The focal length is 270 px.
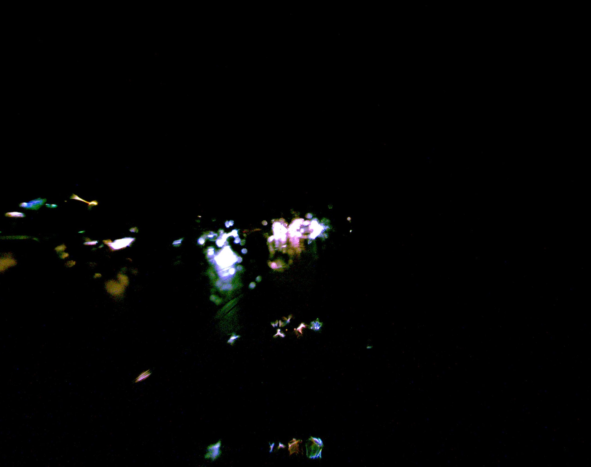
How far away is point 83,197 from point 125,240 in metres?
42.4

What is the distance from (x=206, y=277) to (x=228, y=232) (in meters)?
13.5

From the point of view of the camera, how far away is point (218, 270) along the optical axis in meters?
9.51

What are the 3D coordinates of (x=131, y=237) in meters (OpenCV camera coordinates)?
(-6.72, 0.15, 11.81)

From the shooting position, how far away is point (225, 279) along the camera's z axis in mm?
8038

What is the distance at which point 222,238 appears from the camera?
70.3 feet

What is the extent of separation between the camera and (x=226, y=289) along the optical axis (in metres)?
6.81

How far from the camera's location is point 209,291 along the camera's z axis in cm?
652

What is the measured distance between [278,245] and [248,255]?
5204mm

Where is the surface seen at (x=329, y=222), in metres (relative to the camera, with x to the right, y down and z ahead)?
(5.09, -1.66, 40.36)

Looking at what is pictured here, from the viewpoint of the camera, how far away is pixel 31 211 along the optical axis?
27906 millimetres

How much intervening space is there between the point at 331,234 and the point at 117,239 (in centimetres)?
3150

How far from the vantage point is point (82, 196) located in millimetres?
44426

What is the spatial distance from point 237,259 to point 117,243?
15.1 ft

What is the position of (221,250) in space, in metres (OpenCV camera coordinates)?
(-4.65, 1.01, 17.53)

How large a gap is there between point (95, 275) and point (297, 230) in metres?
49.3

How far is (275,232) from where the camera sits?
43.5 m

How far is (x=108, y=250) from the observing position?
11.3 m
